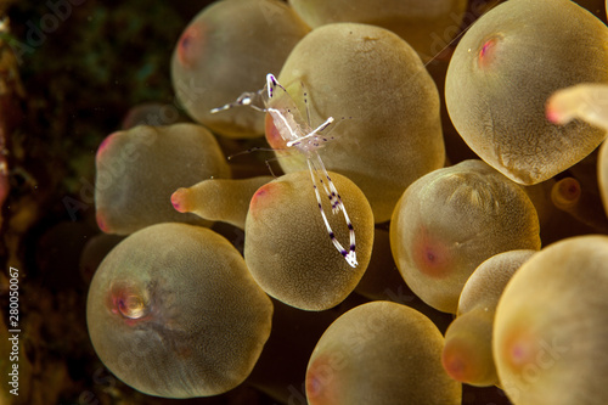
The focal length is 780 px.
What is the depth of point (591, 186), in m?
0.108
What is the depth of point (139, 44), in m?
0.149
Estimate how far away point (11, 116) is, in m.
0.134
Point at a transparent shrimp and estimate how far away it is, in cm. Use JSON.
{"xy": [304, 146], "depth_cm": 11.0}
